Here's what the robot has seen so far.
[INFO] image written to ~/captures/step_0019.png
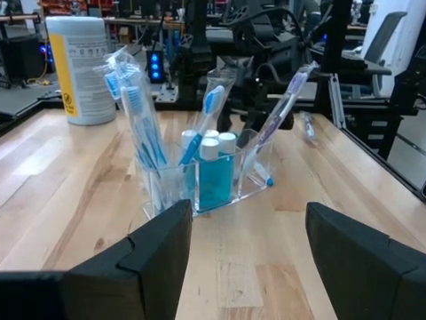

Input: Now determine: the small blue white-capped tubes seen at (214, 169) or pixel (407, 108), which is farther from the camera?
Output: pixel (407, 108)
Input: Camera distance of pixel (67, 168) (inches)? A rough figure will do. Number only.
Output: 19
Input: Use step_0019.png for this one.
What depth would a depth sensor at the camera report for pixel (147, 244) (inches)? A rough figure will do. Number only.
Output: 3
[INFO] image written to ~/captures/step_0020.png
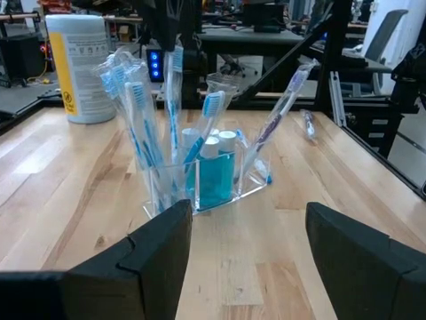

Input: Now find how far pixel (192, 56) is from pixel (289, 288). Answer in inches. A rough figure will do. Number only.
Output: 23
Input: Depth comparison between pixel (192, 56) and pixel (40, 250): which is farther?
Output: pixel (192, 56)
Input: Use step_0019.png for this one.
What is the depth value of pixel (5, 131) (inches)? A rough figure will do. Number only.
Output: 25
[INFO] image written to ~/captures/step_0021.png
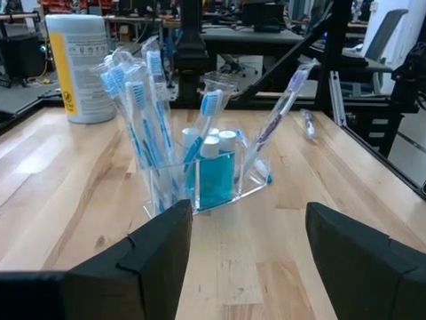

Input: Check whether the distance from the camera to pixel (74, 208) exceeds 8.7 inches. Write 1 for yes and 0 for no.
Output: 1
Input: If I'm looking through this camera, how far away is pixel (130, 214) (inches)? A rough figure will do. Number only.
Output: 15
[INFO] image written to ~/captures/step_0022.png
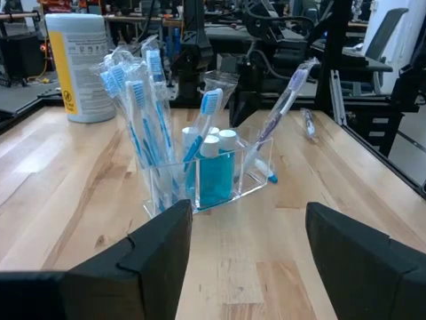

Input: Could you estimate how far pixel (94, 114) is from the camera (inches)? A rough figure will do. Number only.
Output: 26
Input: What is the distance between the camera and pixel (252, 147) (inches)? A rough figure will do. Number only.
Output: 17
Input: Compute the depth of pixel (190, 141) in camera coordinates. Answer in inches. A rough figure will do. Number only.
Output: 14
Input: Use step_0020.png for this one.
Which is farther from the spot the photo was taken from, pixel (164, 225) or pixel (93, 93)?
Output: pixel (93, 93)
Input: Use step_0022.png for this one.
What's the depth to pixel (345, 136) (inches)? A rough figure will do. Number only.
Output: 24
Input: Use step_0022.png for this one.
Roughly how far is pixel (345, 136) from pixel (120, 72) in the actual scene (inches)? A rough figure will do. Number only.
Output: 19
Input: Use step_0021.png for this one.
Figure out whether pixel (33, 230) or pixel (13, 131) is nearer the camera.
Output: pixel (33, 230)
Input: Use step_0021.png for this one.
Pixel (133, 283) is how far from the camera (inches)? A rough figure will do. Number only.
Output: 2
